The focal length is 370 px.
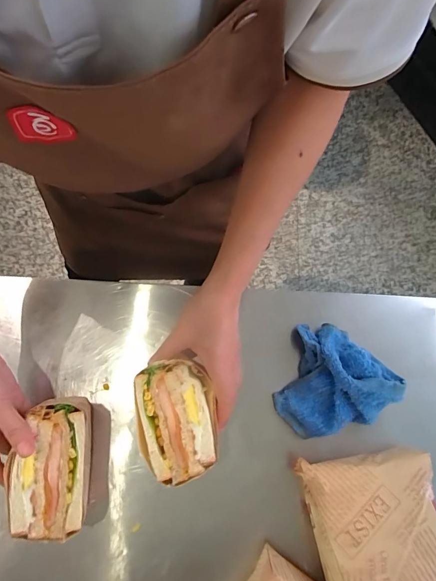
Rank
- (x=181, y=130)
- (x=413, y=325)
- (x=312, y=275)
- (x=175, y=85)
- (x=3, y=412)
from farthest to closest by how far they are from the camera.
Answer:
(x=312, y=275) > (x=413, y=325) > (x=3, y=412) > (x=181, y=130) > (x=175, y=85)

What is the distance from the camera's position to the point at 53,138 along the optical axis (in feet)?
0.88

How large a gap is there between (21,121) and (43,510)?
13.86 inches

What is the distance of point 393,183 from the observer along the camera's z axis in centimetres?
152.0

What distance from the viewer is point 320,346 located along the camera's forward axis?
1.425 ft

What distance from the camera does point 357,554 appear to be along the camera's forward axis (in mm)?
355

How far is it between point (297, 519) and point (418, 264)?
4.025ft

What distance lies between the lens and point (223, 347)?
0.39 m

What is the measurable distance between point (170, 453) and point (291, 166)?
1.012 ft

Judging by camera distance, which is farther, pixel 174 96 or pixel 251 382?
pixel 251 382

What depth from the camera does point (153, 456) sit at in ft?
1.24

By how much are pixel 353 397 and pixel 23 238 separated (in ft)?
4.43

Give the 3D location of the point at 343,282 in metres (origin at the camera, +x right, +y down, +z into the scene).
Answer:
(0.463, -0.028, 1.350)

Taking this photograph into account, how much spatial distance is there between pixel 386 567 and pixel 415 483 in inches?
3.26

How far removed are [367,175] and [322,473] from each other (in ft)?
4.63

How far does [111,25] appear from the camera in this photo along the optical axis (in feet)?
0.67

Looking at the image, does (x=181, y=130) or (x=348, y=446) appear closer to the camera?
(x=181, y=130)

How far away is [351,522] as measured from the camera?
363mm

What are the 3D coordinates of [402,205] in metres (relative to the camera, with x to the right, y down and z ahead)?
(0.747, -0.345, 1.486)

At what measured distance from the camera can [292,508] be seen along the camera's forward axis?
17.33 inches

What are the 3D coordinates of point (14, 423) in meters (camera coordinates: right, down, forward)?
(-0.199, 0.130, 0.355)

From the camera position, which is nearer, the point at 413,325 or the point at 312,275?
the point at 413,325

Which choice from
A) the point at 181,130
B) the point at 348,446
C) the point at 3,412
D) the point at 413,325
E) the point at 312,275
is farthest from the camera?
the point at 312,275
